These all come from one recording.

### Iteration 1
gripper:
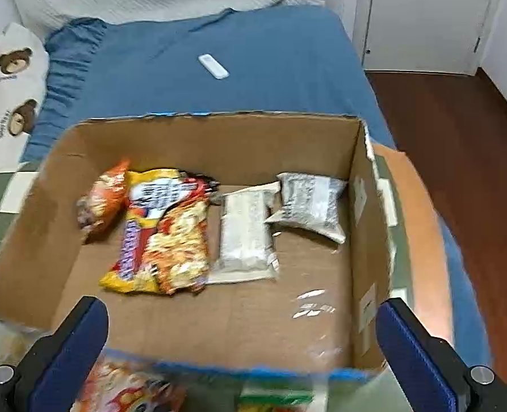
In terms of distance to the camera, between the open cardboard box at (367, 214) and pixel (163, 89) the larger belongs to pixel (163, 89).
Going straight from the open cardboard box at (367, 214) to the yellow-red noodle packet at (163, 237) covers 196 mm.
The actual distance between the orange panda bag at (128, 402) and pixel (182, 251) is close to 160 mm.
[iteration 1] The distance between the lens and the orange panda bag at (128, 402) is 282 mm.

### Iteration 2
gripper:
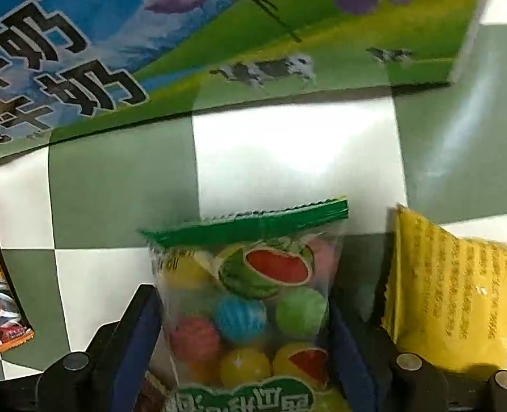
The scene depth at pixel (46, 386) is 60 mm.
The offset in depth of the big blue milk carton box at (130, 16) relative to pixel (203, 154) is -58 mm.
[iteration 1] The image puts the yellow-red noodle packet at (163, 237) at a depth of 341 mm.

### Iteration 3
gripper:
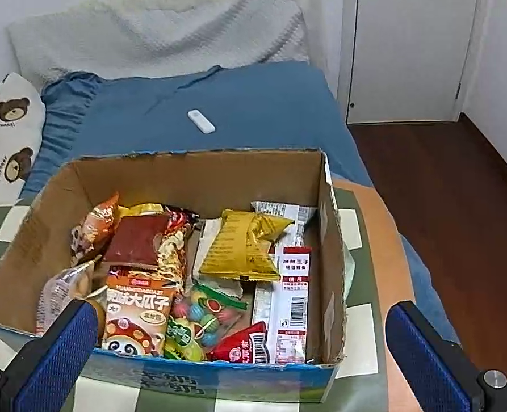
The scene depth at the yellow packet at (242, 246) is 340 mm.
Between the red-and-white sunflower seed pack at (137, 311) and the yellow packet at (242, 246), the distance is 122 mm.
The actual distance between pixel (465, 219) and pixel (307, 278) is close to 1352 mm.
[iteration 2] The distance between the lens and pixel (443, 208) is 112 mm.
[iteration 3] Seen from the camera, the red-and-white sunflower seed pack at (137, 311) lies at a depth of 318 mm.
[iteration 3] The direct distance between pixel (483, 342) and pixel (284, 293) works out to 1131 mm.
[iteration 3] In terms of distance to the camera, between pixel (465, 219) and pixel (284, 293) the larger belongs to pixel (465, 219).
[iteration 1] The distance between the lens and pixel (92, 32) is 1268 mm.
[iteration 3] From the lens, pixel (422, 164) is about 1606 mm away.
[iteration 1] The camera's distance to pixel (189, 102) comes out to 1044 mm.
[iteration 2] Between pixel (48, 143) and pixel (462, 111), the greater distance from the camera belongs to pixel (48, 143).
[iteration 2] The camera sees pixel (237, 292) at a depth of 95 mm.
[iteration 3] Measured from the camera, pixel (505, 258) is 1224 mm away.
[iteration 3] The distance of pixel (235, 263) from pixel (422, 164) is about 1555 mm.
